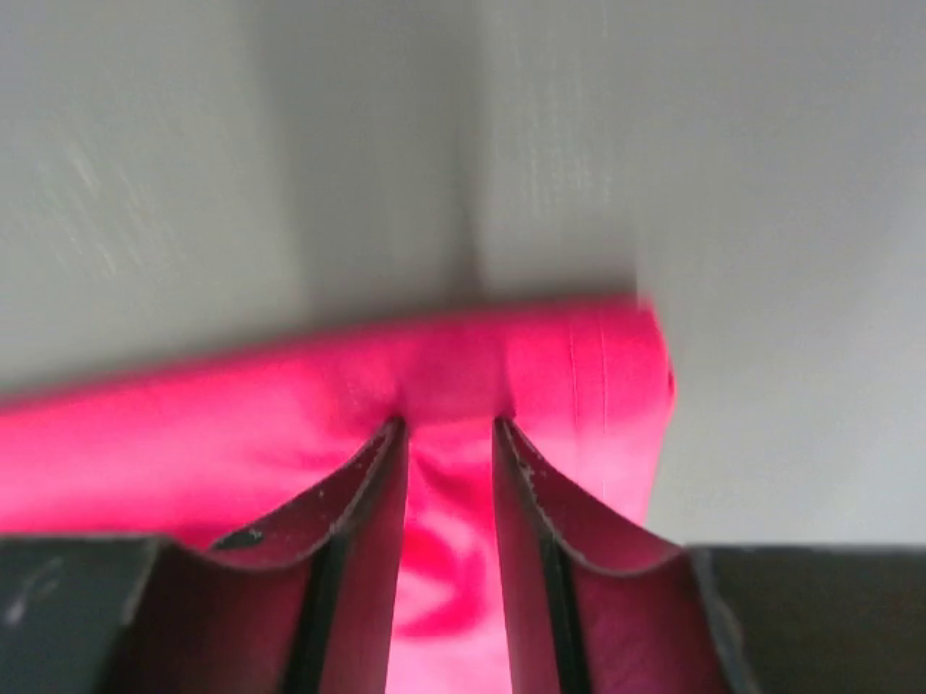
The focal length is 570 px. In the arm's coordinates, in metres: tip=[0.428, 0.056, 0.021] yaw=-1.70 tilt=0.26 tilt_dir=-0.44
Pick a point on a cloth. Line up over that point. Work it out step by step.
Cloth: pixel (184, 451)
Going straight down, the gripper lands at: (448, 428)
Gap right in the picture ≈ -0.067 m
Gap up in the picture ≈ -0.002 m
Picture right, in the arm's axes = (cos(yaw), sin(yaw)) = (cos(-1.70), sin(-1.70)) = (-0.129, -0.992)
Picture up, in the arm's axes = (-sin(yaw), cos(yaw)) = (0.992, -0.129)
Move = gap right · picture right + gap up · picture up = -0.067 · (-0.129, -0.992) + (-0.002) · (0.992, -0.129) = (0.007, 0.067) m
New position = tip + move = (0.428, 0.056) + (0.007, 0.067) = (0.435, 0.123) m
Length of the move = √(0.007² + 0.067²) = 0.067 m
Lined up to begin with (within 0.02 m)? 0.067 ≥ 0.02, so no
